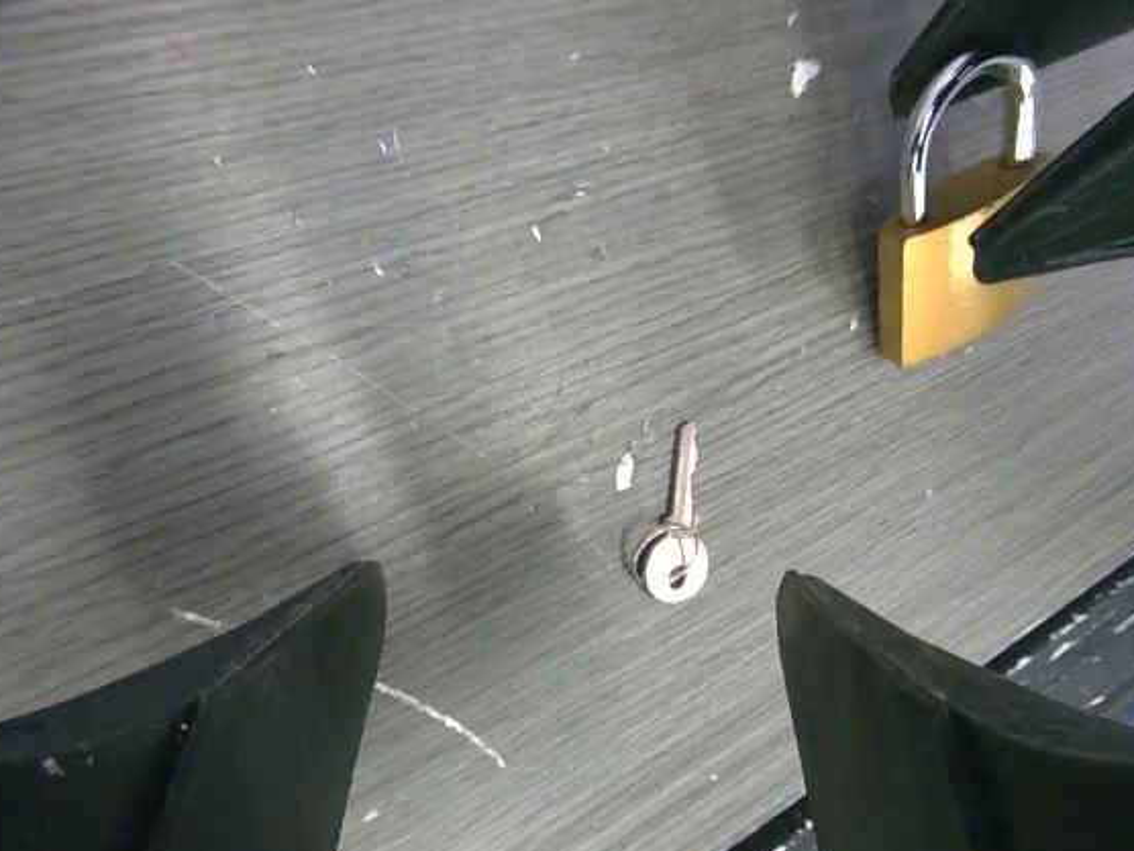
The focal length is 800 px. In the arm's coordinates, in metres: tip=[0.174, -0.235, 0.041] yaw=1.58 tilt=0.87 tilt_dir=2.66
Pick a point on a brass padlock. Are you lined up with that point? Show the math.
Brass padlock: at (937, 307)
Going straight down, the gripper lands at: (509, 552)
Gap right in the picture ≈ 0.111 m
Gap up in the picture ≈ 0.058 m
Picture right, in the arm's axes = (cos(yaw), sin(yaw)) = (cos(1.58), sin(1.58)) = (-0.009, 1.000)
Picture up, in the arm's axes = (-sin(yaw), cos(yaw)) = (-1.000, -0.009)
Move = gap right × picture right + gap up × picture up = 0.111 × (-0.009, 1.000) + 0.058 × (-1.000, -0.009) = (-0.059, 0.110) m
New position = tip + move = (0.174, -0.235) + (-0.059, 0.110) = (0.115, -0.125) m
Length of the move = √((-0.059)² + 0.110²) = 0.125 m
Lined up (within 0.02 m)? 0.125 ≥ 0.02, so no
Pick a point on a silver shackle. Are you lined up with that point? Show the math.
Silver shackle: at (1012, 70)
Going straight down, the gripper lands at: (509, 552)
Gap right in the picture ≈ 0.111 m
Gap up in the picture ≈ 0.111 m
Picture right, in the arm's axes = (cos(yaw), sin(yaw)) = (cos(1.58), sin(1.58)) = (-0.009, 1.000)
Picture up, in the arm's axes = (-sin(yaw), cos(yaw)) = (-1.000, -0.009)
Move = gap right × picture right + gap up × picture up = 0.111 × (-0.009, 1.000) + 0.111 × (-1.000, -0.009) = (-0.112, 0.110) m
New position = tip + move = (0.174, -0.235) + (-0.112, 0.110) = (0.062, -0.125) m
Length of the move = √((-0.112)² + 0.110²) = 0.157 m
Lined up (within 0.02 m)? 0.157 ≥ 0.02, so no
